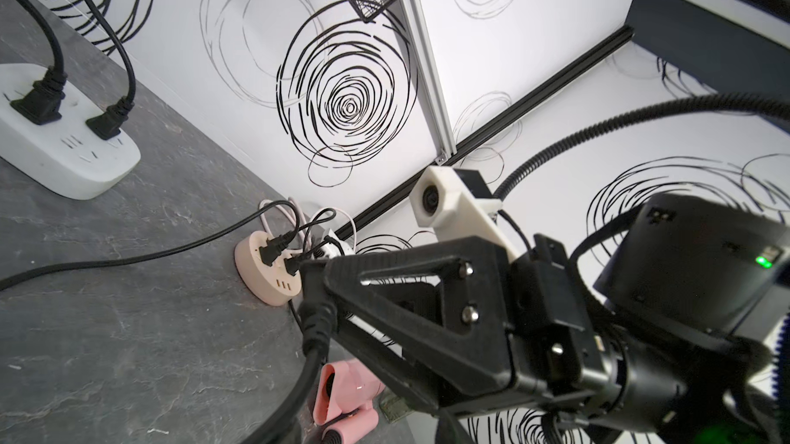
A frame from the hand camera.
Query: Which horizontal direction must the black plug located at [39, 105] itself travel to be centred in the picture?
Result: right
Query: What camera-frame translation would place the white power strip located at [77, 163] exactly where the black plug located at [39, 105] is (left/right, up/down, forward/back)? (in millimetres)
Result: 12 mm to the left; 36 mm up; 16 mm back
